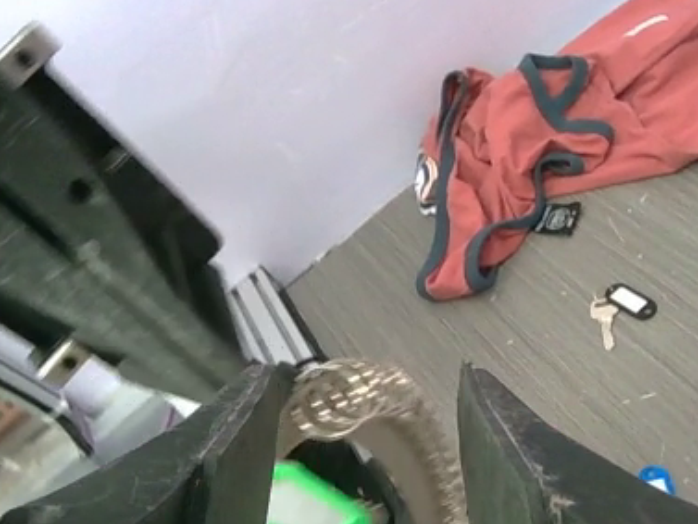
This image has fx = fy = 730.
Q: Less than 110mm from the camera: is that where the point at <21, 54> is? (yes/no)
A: no
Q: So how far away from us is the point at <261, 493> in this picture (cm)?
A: Roughly 12.5cm.
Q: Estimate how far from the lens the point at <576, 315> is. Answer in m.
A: 0.626m.
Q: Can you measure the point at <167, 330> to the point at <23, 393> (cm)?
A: approx 73.2cm
